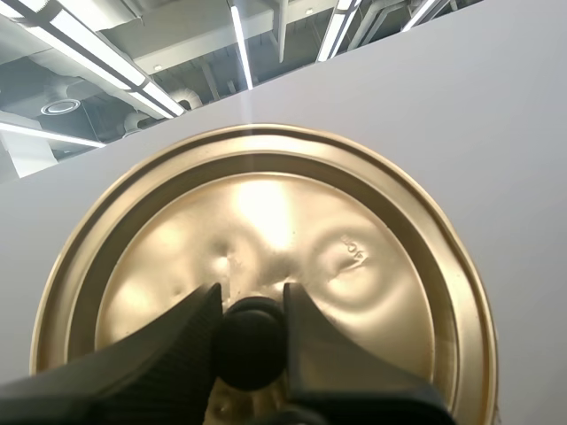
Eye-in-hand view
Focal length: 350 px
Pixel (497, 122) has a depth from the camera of 14 inches.
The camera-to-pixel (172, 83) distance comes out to 81 inches.
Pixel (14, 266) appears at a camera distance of 13 inches.
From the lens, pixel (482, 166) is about 13 inches away.
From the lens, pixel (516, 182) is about 13 inches away.
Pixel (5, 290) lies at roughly 12 inches from the camera.
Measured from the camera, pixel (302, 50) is 85 inches away.
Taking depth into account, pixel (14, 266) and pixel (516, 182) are 19 inches apart.
